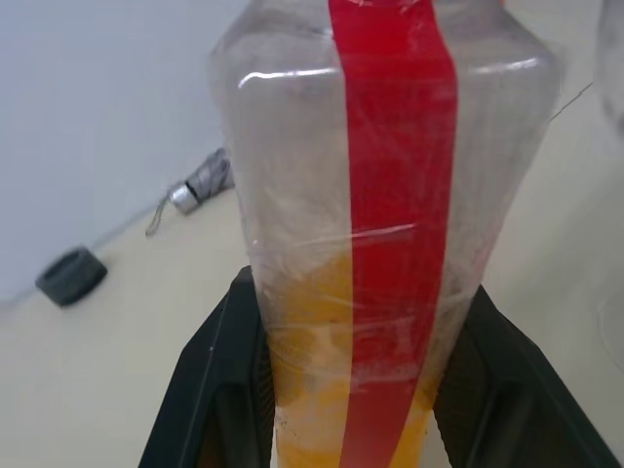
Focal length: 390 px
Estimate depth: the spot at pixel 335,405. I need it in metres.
The depth is 0.068 metres.

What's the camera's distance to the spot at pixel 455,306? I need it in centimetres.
Its depth is about 6.2 centimetres.

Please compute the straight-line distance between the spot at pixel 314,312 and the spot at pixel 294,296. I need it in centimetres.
The distance is about 0.4 centimetres.

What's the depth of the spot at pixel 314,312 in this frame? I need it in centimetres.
It's about 6.1 centimetres away.

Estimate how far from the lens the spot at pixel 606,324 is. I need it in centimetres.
I'd estimate 17.0 centimetres.

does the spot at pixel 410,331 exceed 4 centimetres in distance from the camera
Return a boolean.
true

